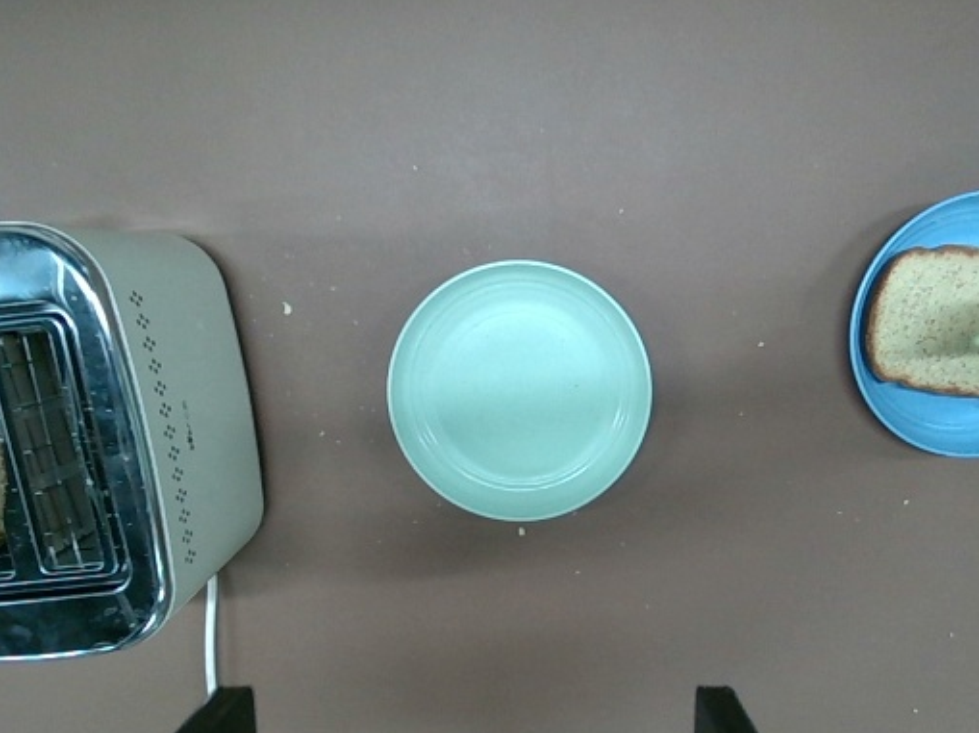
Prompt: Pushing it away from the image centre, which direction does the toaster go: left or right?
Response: left

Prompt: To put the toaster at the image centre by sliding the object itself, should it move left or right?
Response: right

